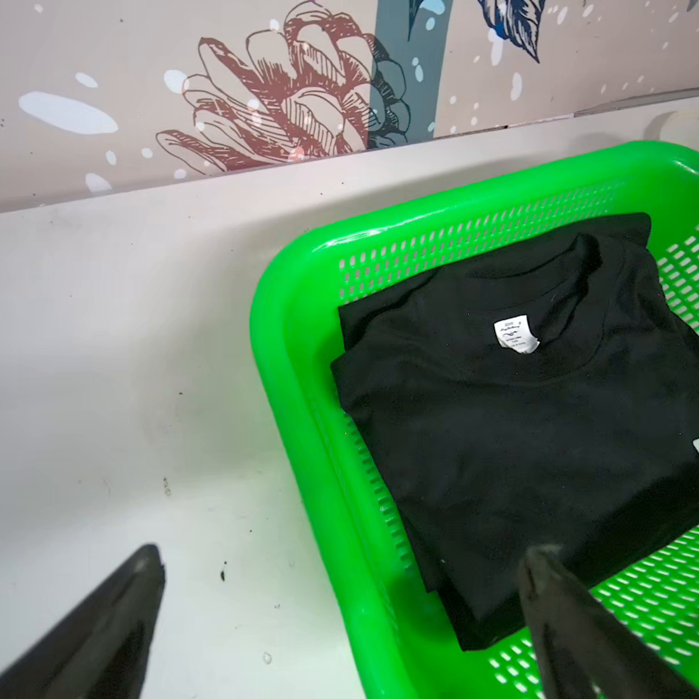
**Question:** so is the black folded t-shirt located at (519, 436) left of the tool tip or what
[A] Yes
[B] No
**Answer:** [B]

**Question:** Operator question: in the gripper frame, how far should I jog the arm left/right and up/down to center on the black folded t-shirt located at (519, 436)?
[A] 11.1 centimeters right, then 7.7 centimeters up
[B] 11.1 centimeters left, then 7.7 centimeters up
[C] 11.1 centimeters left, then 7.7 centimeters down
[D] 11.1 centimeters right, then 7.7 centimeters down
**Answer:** [D]

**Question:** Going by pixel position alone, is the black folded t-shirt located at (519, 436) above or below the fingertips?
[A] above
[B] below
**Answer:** [A]

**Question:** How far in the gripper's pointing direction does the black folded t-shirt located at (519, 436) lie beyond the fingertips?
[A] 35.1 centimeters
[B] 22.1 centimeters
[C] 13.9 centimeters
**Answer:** [C]

